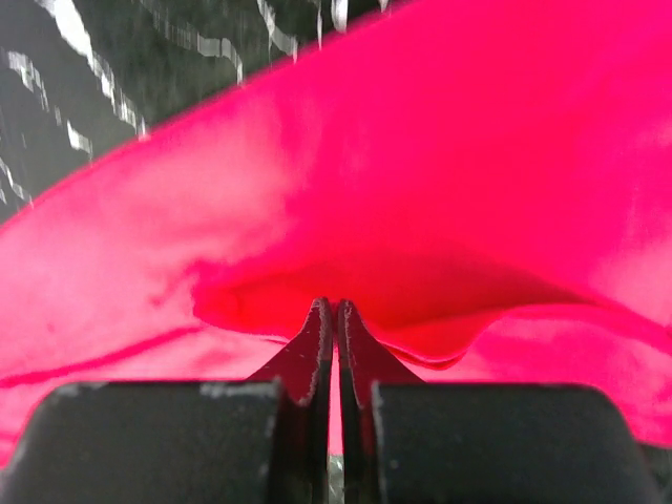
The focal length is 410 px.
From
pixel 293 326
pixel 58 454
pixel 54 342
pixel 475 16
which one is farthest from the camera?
pixel 54 342

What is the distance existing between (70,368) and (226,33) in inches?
10.15

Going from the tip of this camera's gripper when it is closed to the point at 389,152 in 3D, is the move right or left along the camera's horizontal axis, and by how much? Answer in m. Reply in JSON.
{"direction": "right", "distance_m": 0.019}

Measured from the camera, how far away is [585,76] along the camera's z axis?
0.392 ft

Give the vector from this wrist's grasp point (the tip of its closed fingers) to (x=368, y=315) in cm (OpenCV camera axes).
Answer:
(1.5, 0.8, 4.5)

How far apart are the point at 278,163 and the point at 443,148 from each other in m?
0.061

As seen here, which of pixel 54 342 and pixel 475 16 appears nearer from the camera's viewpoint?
pixel 475 16

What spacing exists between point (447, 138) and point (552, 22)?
1.69 inches

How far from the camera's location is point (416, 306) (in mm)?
185

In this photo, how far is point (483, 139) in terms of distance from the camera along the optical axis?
0.451 feet

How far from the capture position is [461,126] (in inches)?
5.38

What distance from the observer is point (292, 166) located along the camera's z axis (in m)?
0.158

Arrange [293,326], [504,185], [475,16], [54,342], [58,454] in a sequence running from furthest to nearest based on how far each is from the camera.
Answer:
[54,342], [293,326], [504,185], [475,16], [58,454]

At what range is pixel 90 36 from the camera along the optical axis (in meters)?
0.163

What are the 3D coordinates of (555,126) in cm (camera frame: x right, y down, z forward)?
(6.9, -4.1, 13.0)

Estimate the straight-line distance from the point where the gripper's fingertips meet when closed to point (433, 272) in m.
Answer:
0.049

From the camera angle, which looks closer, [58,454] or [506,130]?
[58,454]

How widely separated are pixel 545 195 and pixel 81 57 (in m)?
0.192

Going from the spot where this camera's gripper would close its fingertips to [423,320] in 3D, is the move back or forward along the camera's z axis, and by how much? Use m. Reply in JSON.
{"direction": "forward", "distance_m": 0.040}

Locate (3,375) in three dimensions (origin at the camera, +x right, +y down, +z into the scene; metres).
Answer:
(-0.262, 0.092, 0.316)

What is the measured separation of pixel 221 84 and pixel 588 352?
0.619 feet

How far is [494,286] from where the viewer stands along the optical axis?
0.560ft

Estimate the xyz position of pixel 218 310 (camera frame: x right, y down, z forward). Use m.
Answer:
(-0.063, 0.028, 0.214)

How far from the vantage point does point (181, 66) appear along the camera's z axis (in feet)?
0.531

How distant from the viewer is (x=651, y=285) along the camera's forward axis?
0.509 ft

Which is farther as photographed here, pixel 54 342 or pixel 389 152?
pixel 54 342

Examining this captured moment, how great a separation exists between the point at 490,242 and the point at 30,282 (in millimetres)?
254
